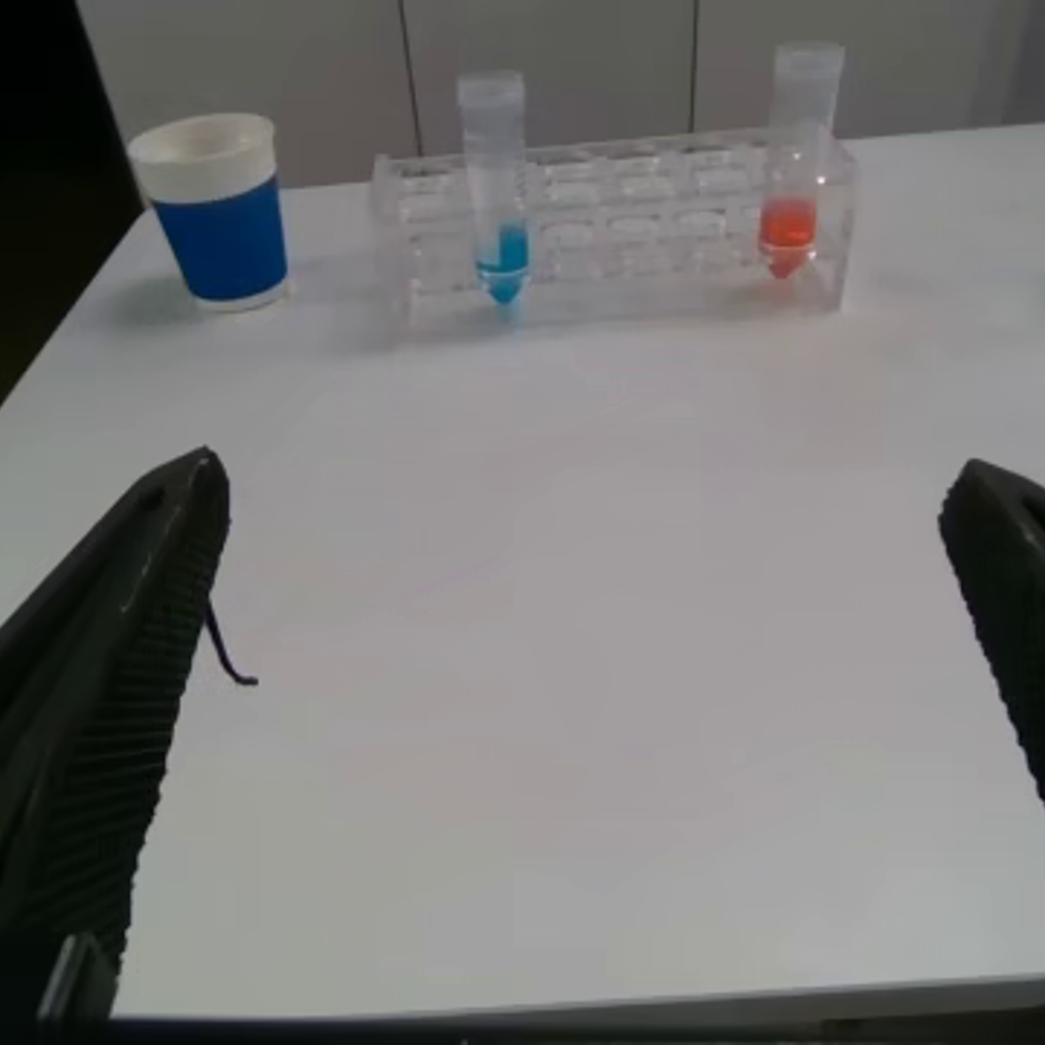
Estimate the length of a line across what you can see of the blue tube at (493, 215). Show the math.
Actual size ≈ 10.6 cm
Edges: (490, 74), (495, 300)
Size in the image = sqrt((495 - 490)^2 + (300 - 74)^2) = 226 px
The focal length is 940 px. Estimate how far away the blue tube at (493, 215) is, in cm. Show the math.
Distance from the camera = focal length * actual size / size in the image = 940 * 10.6 / 226 = 44.1 cm
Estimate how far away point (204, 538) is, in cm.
10.8
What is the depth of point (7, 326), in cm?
233.2
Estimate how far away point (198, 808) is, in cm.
29.1
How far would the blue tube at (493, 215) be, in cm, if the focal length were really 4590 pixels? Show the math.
Distance from the camera = focal length * actual size / size in the image = 4590 * 10.6 / 226 = 215.3 cm
